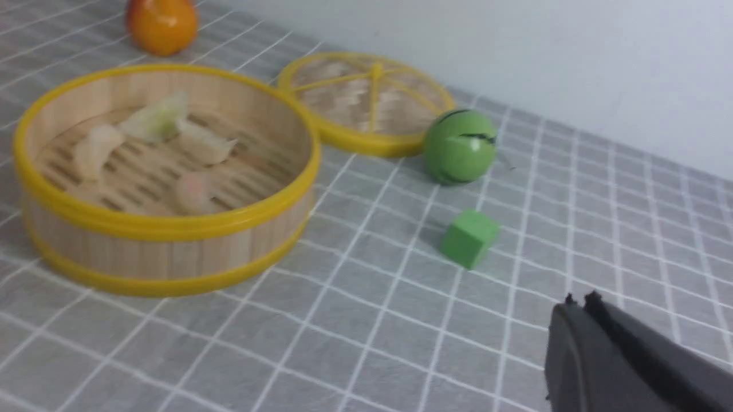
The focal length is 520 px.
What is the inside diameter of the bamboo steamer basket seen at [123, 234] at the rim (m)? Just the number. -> 0.215
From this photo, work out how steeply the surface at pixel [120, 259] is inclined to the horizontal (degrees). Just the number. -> 89
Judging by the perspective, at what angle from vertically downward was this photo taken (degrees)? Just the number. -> 54
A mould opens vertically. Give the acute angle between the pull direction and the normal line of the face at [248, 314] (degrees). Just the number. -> 0
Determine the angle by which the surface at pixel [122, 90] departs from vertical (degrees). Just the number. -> 4
